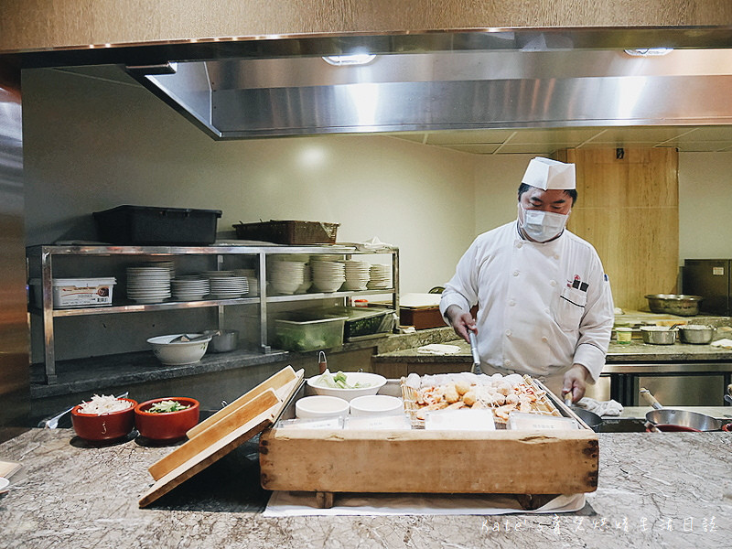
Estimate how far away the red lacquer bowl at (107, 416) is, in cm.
126.8
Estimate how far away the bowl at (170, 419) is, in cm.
126.9
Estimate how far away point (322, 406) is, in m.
0.997
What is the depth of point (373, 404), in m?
1.002
